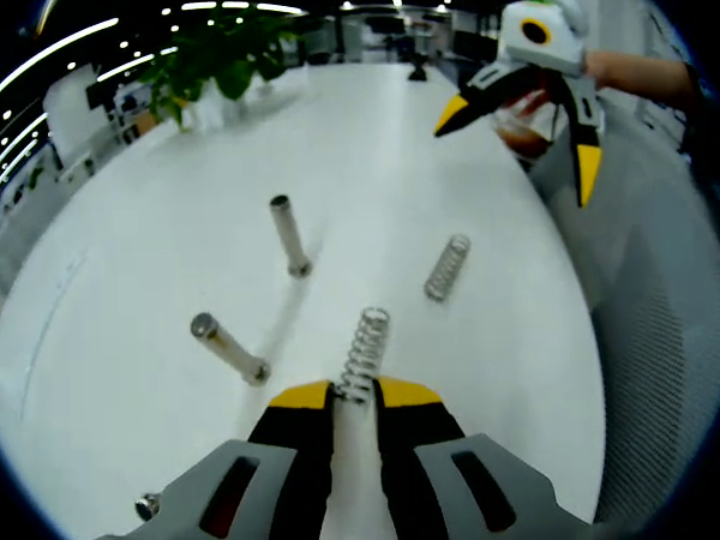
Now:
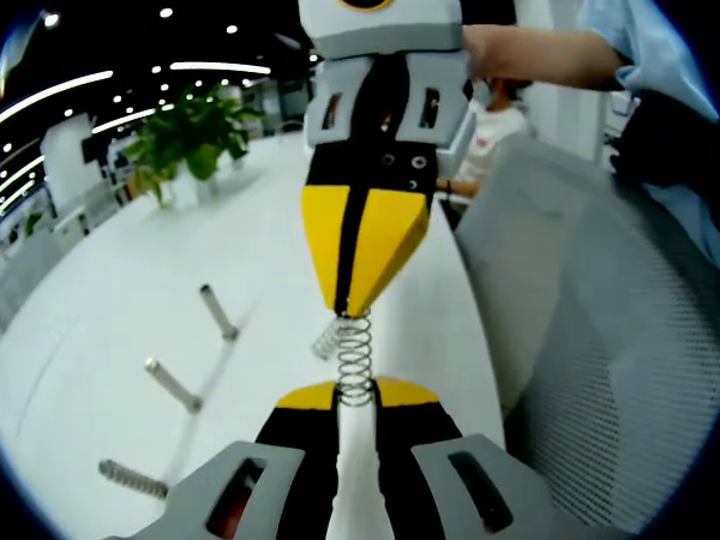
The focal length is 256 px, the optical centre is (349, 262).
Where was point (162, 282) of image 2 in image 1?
[189, 207]
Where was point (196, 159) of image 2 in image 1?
[226, 75]
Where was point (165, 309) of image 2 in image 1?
[195, 238]
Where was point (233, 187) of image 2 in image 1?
[265, 109]
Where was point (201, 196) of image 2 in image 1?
[227, 118]
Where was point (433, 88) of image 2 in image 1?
moved
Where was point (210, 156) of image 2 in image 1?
[243, 72]
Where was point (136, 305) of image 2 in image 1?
[155, 237]
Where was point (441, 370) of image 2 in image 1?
[553, 317]
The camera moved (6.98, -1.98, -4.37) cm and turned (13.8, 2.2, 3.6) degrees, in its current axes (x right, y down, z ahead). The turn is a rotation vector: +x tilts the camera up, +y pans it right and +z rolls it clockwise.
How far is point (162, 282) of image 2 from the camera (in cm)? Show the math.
Same point in image 1: (189, 207)
Lens distortion: too large to triangulate
Depth by eye: about 28.9 cm
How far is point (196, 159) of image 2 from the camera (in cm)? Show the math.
Same point in image 1: (226, 75)
Lens distortion: too large to triangulate
Depth by eye: about 44.7 cm
